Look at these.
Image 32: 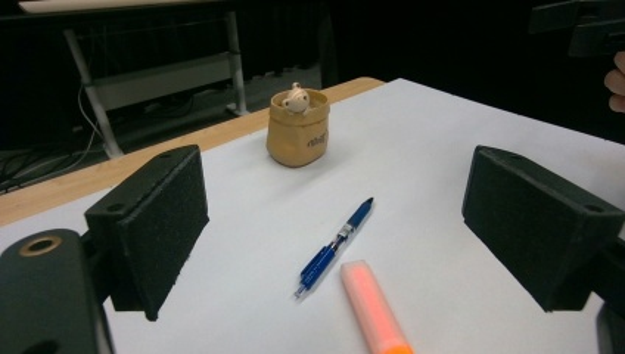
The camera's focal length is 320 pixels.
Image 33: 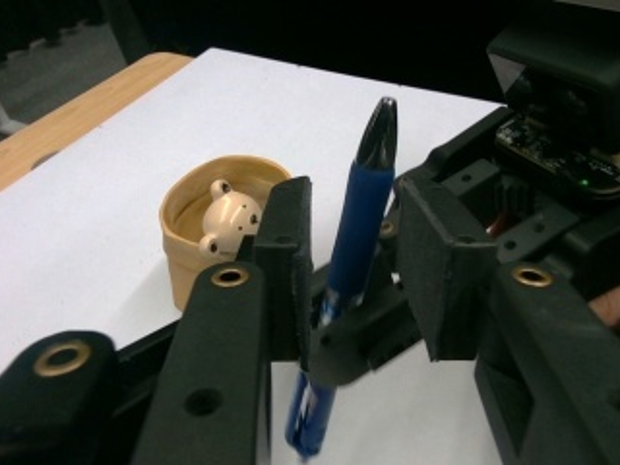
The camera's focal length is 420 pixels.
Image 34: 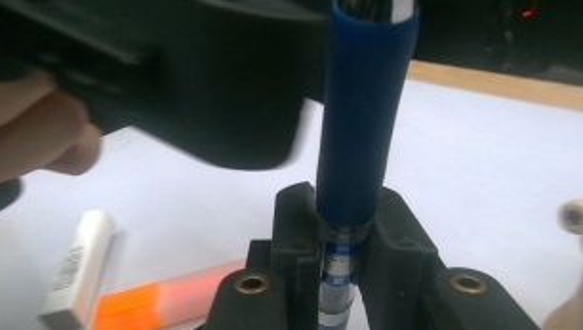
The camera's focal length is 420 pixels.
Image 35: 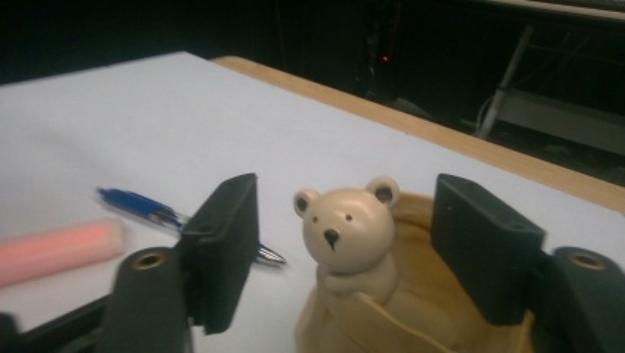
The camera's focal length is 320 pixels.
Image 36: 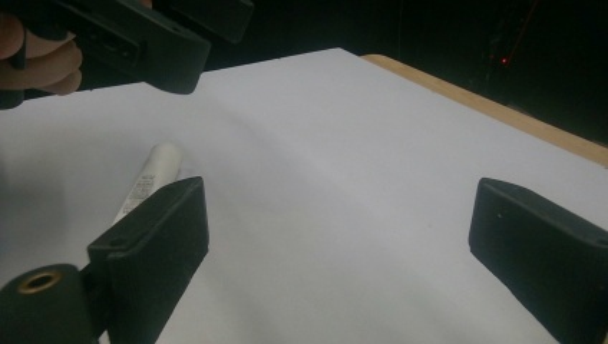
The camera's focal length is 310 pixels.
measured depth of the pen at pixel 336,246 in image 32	30.2 cm
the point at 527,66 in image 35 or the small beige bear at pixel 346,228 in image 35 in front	The small beige bear at pixel 346,228 in image 35
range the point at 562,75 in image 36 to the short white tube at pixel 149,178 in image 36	188.6 cm
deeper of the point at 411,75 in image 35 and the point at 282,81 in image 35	The point at 411,75 in image 35
